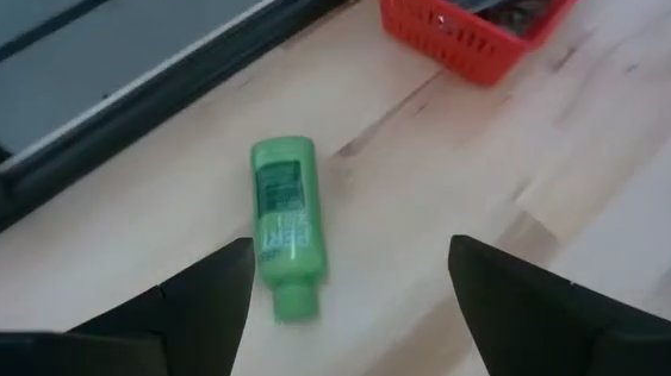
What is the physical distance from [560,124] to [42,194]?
1.081 feet

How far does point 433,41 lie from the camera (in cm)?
25.4

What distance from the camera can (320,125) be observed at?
253 mm

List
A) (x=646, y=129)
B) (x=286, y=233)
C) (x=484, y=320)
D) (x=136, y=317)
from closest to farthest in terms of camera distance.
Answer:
(x=136, y=317) < (x=484, y=320) < (x=286, y=233) < (x=646, y=129)

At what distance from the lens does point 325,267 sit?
197 millimetres

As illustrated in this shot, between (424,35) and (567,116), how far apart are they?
108mm

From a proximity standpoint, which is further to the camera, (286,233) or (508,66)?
(508,66)

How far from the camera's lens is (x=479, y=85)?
264 mm

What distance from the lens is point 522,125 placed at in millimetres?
253

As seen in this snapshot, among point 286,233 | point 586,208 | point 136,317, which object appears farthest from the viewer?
point 586,208

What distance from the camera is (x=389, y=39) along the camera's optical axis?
0.928 ft

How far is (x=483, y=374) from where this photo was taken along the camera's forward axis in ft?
0.640

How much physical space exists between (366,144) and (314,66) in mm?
73

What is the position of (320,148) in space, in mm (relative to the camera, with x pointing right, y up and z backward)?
(-10, 26, -246)

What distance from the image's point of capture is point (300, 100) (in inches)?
10.29

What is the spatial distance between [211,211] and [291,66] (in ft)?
0.388

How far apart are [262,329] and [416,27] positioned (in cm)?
20.8

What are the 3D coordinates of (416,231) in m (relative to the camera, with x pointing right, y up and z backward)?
(0.046, -0.025, -0.224)

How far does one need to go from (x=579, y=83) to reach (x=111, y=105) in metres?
0.315

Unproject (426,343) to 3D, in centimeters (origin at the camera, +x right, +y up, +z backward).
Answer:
(4.6, -8.0, -20.1)

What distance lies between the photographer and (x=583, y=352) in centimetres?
6.2

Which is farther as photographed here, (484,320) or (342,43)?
(342,43)
